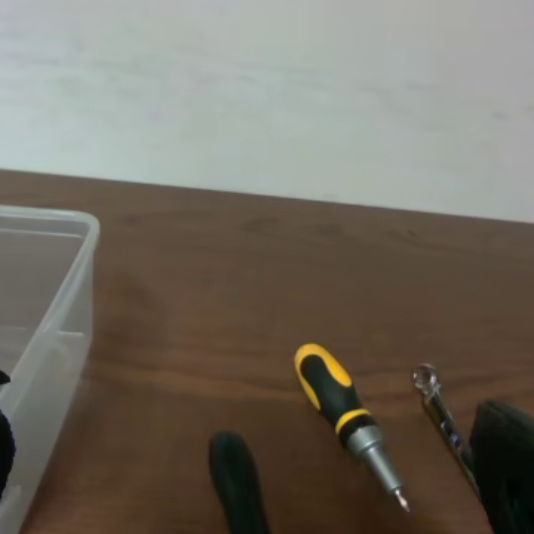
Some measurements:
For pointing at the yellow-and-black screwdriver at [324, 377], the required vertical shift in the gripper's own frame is down.
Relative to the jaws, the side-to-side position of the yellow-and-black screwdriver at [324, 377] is 5.6 cm right.
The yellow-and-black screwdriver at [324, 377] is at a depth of 31.2 cm.
